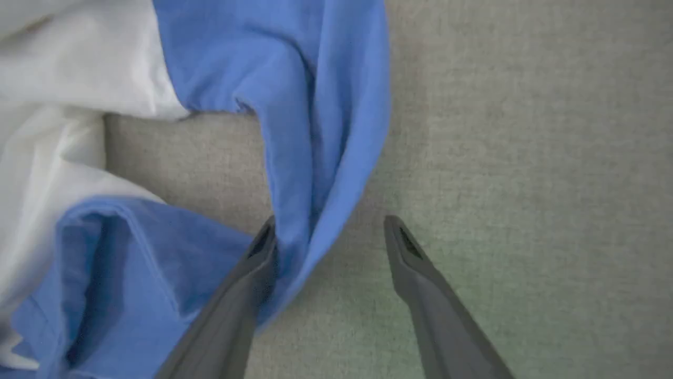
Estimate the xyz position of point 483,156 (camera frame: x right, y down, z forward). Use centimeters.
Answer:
(6.2, -1.4, 10.9)

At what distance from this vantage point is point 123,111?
11.5cm

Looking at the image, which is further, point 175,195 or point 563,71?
point 175,195

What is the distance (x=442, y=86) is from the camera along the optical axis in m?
0.110

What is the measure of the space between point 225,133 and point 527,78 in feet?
0.448

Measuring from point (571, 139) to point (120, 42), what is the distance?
19.7 centimetres

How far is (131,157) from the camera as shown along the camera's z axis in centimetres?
12.8

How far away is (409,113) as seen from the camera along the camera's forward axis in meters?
0.112

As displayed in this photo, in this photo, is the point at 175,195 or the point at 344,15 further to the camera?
the point at 175,195

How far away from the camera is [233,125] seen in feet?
0.416

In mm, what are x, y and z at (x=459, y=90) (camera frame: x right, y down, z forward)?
(52, -42, 109)

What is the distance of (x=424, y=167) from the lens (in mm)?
113

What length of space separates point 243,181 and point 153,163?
0.048 metres

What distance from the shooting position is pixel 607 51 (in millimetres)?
102

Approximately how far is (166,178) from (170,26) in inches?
2.78

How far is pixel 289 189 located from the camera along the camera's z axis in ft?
0.299

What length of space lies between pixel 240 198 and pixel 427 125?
9.2 cm

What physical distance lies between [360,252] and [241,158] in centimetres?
7.2

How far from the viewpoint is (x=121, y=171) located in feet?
0.418

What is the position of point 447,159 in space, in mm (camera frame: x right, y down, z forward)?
(48, -13, 111)

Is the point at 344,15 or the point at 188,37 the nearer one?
the point at 344,15
